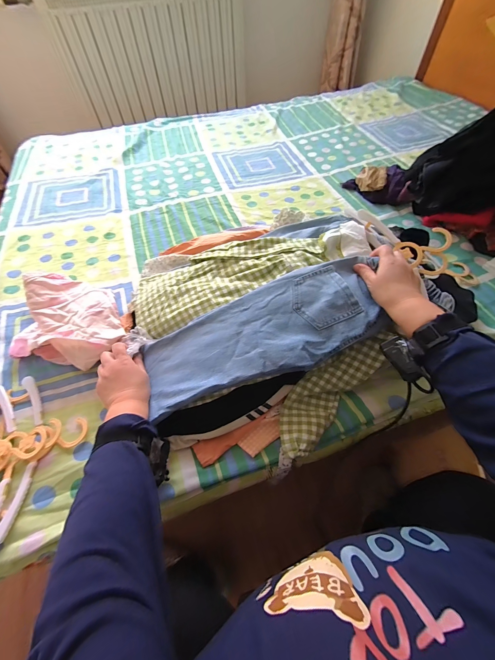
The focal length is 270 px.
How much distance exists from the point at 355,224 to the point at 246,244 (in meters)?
0.236

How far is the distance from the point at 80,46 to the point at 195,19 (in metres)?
0.608

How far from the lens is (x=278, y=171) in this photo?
963 millimetres

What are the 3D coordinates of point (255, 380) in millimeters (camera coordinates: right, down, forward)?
(14, 86, 458)

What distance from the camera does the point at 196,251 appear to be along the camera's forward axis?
68.3 centimetres

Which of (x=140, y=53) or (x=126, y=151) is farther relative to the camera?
(x=140, y=53)

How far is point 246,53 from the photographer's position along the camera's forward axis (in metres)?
1.577

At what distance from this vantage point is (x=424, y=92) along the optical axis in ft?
4.323

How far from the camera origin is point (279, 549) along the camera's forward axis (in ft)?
2.341

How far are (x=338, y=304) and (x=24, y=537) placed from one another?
1.998ft

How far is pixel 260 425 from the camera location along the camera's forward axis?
47.6cm

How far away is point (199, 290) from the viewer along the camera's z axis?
55.1cm

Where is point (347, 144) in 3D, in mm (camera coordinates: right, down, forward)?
(402, -745, 1070)

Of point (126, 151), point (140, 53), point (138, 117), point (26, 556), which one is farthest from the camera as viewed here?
point (138, 117)

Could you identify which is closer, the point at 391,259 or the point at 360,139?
the point at 391,259

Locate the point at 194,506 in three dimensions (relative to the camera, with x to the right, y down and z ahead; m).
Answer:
(-0.085, 0.282, 0.426)

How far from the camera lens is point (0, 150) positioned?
4.860 feet

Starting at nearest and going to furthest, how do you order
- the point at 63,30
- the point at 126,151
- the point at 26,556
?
the point at 26,556, the point at 126,151, the point at 63,30

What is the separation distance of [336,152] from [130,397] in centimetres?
113.3

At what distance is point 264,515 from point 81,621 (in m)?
0.646

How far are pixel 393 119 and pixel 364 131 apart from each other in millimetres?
190

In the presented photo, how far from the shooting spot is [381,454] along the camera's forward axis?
2.492ft

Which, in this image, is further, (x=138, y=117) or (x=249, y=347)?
(x=138, y=117)
